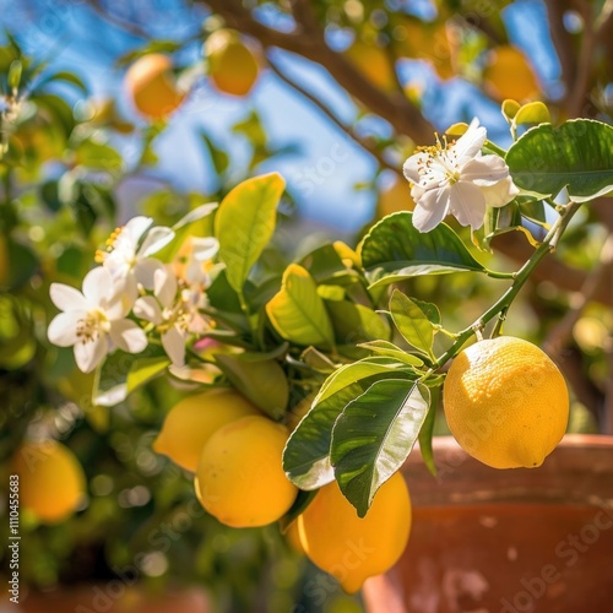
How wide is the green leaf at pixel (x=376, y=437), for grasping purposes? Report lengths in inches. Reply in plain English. I'd put it at 1.5 inches.
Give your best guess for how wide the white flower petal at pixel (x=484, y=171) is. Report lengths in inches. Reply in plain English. Just about 0.6 inches.
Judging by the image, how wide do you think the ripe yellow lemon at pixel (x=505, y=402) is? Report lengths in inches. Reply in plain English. I'd say 2.5 inches.
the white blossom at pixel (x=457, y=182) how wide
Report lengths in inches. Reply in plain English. 1.9 inches wide.
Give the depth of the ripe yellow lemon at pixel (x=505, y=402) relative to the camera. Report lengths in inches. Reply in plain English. About 26.2 inches from the camera.
